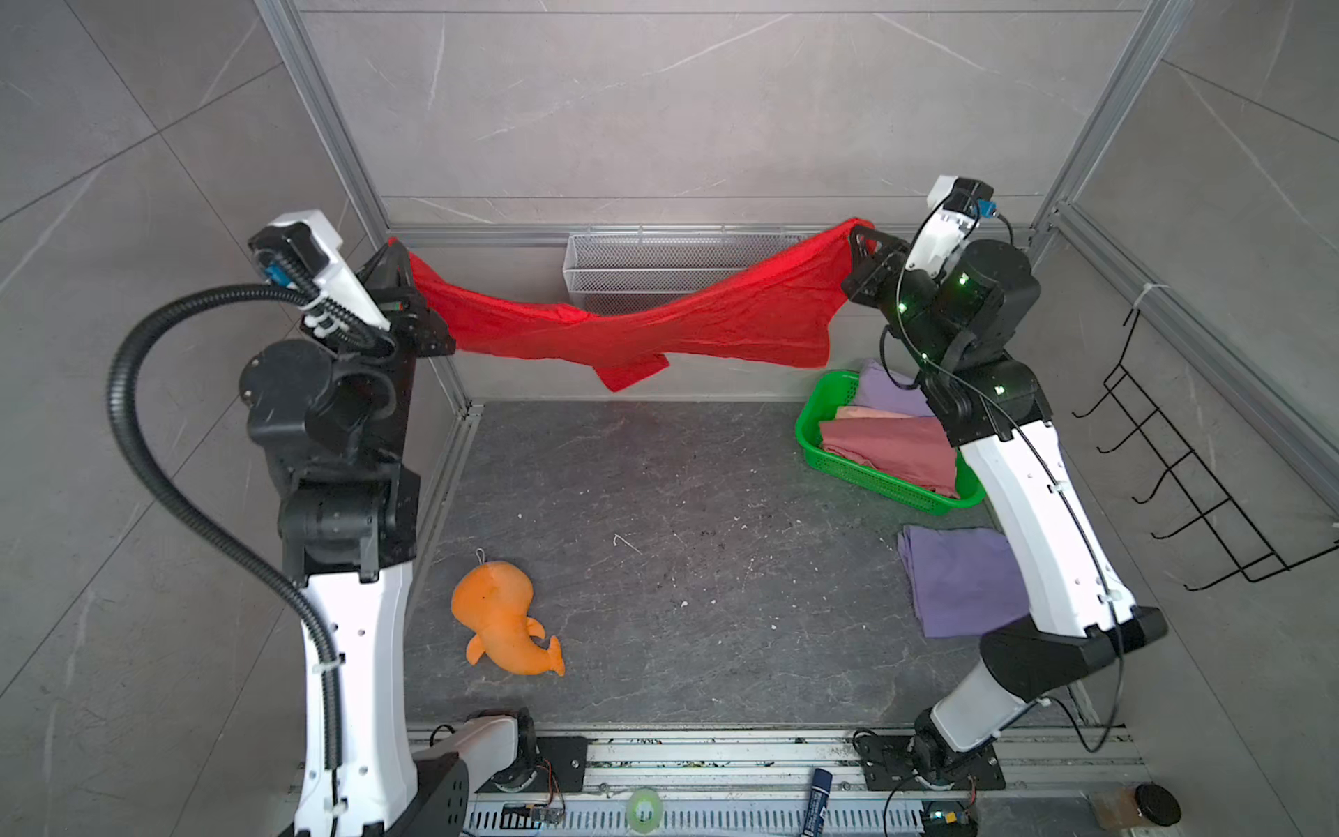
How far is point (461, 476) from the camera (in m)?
1.096
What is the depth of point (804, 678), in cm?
83.2
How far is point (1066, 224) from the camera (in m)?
0.857
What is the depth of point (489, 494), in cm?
107.8
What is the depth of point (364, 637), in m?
0.357
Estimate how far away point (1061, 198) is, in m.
0.871
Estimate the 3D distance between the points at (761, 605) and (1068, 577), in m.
0.546
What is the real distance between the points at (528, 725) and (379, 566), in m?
0.426
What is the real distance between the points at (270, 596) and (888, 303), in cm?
57.9
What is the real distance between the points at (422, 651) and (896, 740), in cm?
77.6
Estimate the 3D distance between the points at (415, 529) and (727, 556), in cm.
64.6
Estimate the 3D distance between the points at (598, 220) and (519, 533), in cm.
61.5
